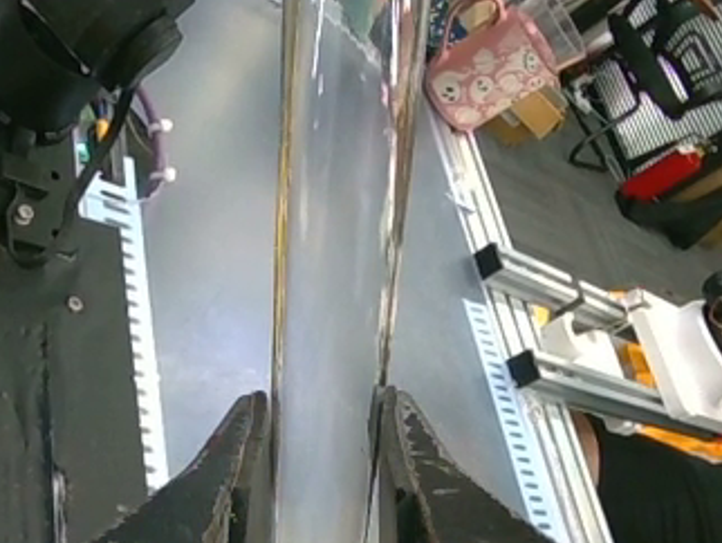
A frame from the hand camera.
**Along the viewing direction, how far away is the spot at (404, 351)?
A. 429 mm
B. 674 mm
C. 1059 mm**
B

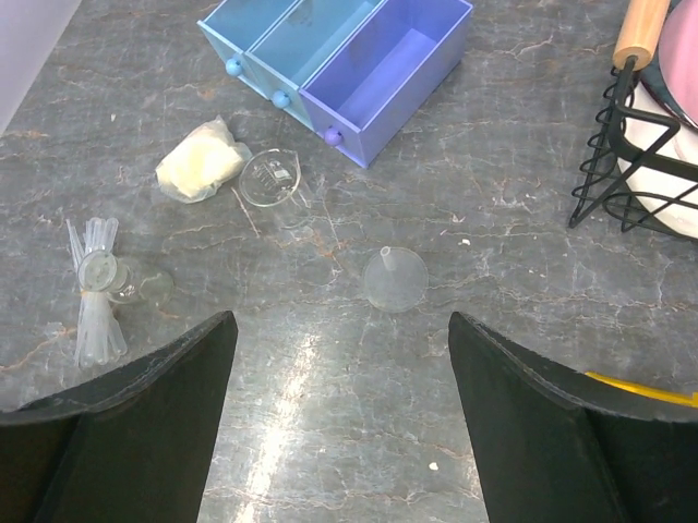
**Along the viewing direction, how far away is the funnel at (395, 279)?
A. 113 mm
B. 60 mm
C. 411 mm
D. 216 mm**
C

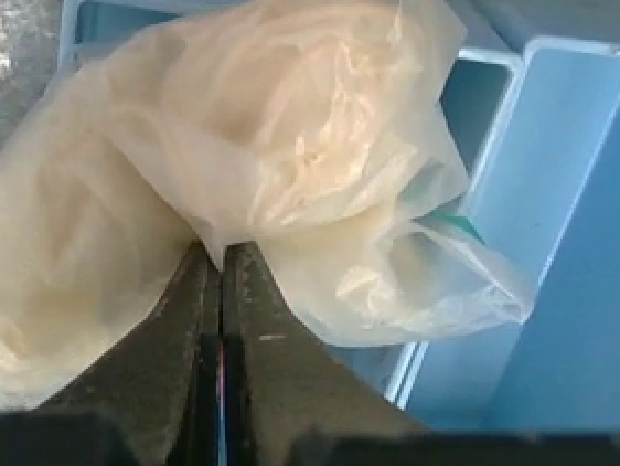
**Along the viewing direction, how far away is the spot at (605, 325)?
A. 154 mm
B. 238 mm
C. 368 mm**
B

